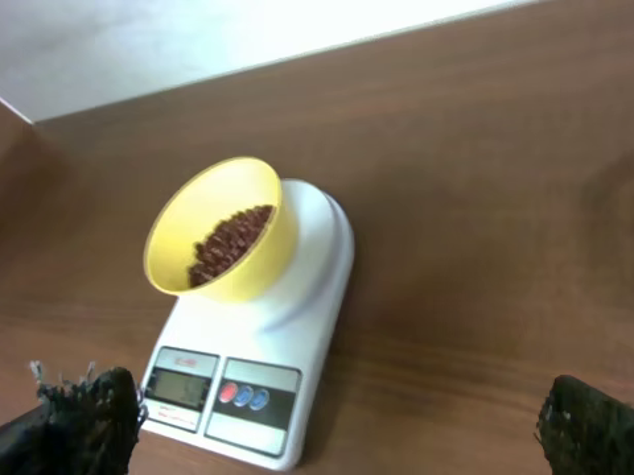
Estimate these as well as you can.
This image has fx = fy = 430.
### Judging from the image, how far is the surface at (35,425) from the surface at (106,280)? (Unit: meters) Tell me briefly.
A string stretched from the surface at (35,425) to the surface at (106,280) would measure 0.466 meters.

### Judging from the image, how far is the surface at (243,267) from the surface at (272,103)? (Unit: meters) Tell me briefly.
A string stretched from the surface at (243,267) to the surface at (272,103) would measure 0.335 meters.

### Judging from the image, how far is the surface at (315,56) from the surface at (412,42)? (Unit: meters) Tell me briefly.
A string stretched from the surface at (315,56) to the surface at (412,42) would measure 0.145 meters.

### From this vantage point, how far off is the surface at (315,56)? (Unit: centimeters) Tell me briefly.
From where the picture was taken, the surface at (315,56) is about 58.0 centimeters away.

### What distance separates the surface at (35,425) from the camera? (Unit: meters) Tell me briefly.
The depth of the surface at (35,425) is 0.070 meters.

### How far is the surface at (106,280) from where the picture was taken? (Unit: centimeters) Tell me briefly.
The surface at (106,280) appears at a camera distance of 49.5 centimeters.

